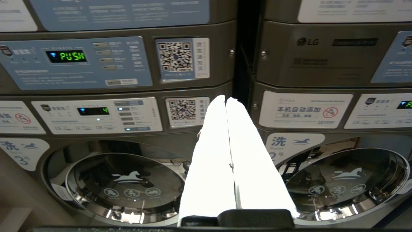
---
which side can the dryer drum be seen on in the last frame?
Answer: right
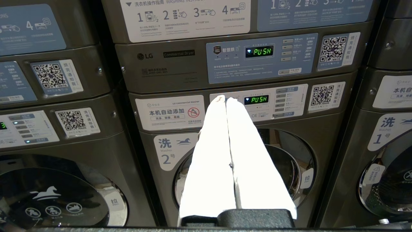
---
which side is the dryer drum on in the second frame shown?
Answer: left
